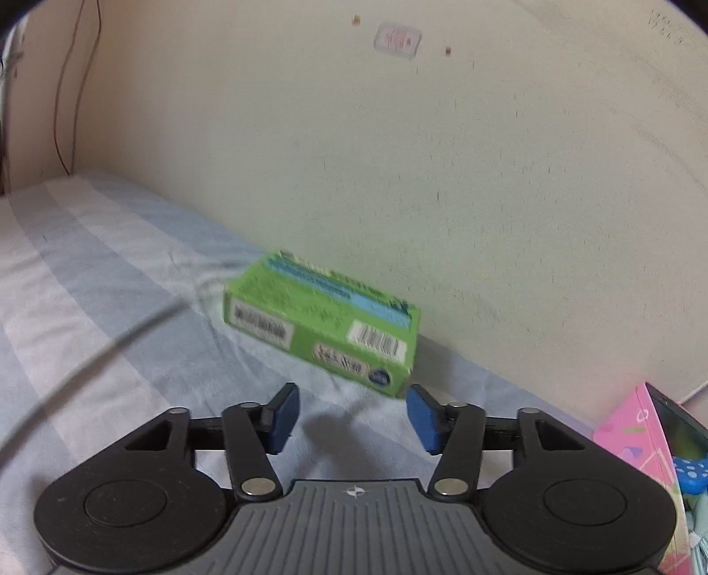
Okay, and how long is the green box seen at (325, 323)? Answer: 135 mm
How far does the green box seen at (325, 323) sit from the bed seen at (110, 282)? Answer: 172 mm
